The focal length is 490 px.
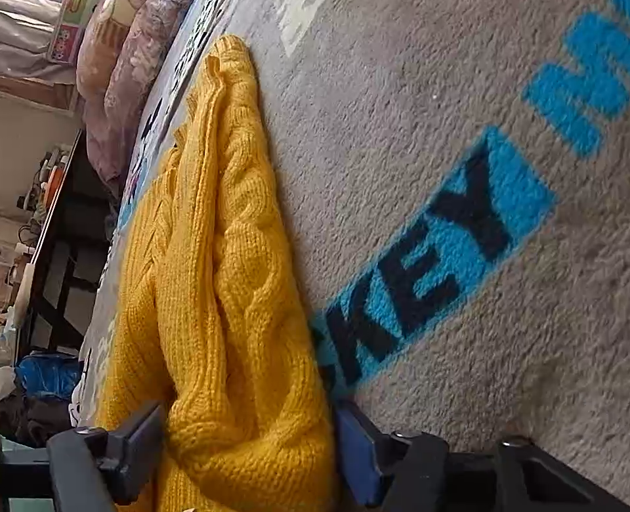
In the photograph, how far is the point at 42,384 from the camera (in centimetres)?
126.5

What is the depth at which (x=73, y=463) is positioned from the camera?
2.85 inches

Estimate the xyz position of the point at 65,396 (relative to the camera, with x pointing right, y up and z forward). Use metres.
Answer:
(-0.739, -0.417, 1.286)

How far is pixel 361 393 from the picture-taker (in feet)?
0.461

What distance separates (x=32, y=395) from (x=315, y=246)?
4.493ft

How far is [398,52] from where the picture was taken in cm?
17.5

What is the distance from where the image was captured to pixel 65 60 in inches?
61.78

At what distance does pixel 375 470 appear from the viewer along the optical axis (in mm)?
89

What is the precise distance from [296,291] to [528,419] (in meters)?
0.105

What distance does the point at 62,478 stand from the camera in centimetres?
6.6

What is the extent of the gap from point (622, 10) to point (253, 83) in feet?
0.851

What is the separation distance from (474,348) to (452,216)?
3.7 cm

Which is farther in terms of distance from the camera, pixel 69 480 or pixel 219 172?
pixel 219 172

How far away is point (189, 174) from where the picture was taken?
24.3cm

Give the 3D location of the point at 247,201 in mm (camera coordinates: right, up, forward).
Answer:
(-29, 24, 213)

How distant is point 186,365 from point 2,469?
9.5 cm

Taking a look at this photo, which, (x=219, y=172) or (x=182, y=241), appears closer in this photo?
(x=182, y=241)

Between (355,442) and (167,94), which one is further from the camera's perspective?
(167,94)

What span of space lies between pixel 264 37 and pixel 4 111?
6.402ft

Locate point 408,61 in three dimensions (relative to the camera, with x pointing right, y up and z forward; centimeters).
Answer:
(3.5, 7.1, 16.7)

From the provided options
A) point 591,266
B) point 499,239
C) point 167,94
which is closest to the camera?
point 591,266

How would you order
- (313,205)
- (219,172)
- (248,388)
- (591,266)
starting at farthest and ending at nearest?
1. (219,172)
2. (313,205)
3. (248,388)
4. (591,266)

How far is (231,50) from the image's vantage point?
35.1 cm
